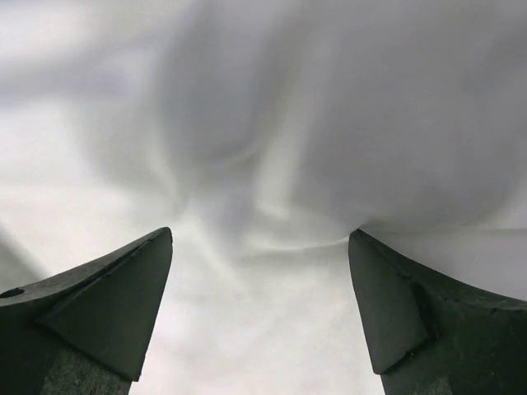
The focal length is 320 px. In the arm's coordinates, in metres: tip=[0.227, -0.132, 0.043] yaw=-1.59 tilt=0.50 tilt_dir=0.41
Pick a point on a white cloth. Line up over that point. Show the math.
White cloth: at (269, 127)
Spot straight below the gripper: (260, 232)
Gap right in the image ≈ 0.005 m
Gap up in the image ≈ 0.050 m
Image right, in the arm's axes = (cos(yaw), sin(yaw)) = (cos(-1.59), sin(-1.59)) = (-0.019, -1.000)
Image up, in the arm's axes = (-sin(yaw), cos(yaw)) = (1.000, -0.019)
Move = gap right · image right + gap up · image up = 0.005 · (-0.019, -1.000) + 0.050 · (1.000, -0.019) = (0.050, -0.006) m
Goal = tip + move = (0.227, -0.132) + (0.050, -0.006) = (0.277, -0.138) m
Length of the move = √(0.050² + (-0.006)²) = 0.050 m
Lined up already (within 0.02 m)? 0.050 ≥ 0.02, so no
